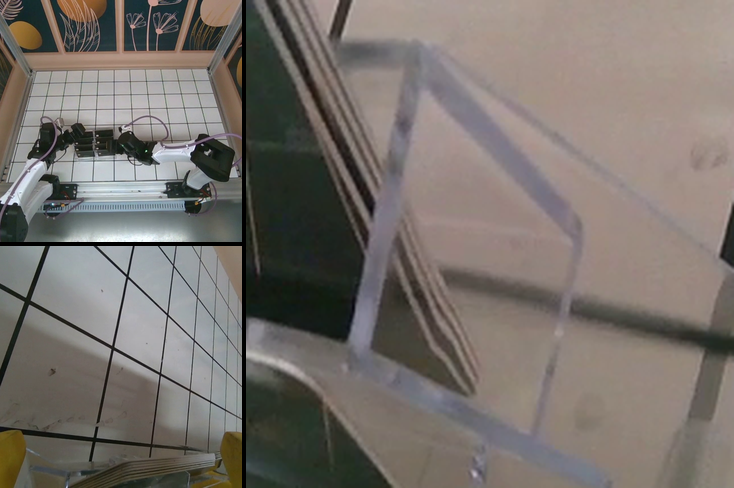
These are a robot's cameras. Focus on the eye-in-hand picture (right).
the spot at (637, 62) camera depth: 16 centimeters
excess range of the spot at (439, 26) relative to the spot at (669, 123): 3 centimeters
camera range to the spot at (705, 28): 16 centimeters
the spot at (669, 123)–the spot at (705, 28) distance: 2 centimeters
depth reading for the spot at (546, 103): 17 centimeters
